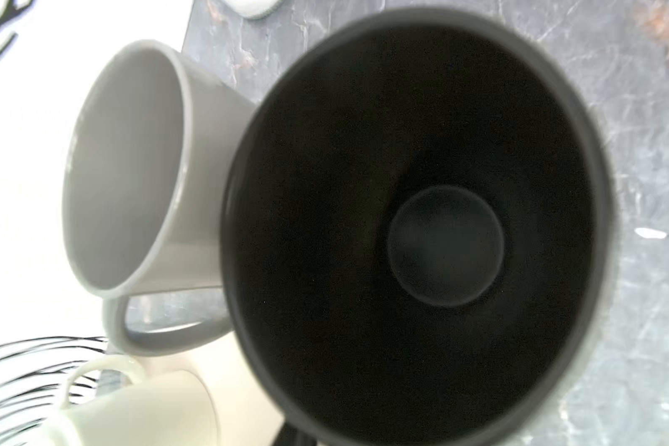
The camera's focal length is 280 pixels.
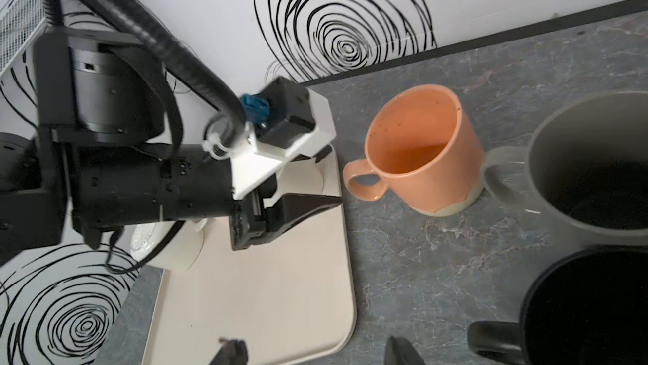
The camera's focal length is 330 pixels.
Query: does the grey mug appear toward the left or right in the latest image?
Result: right
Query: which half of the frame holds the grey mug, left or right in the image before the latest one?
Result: left
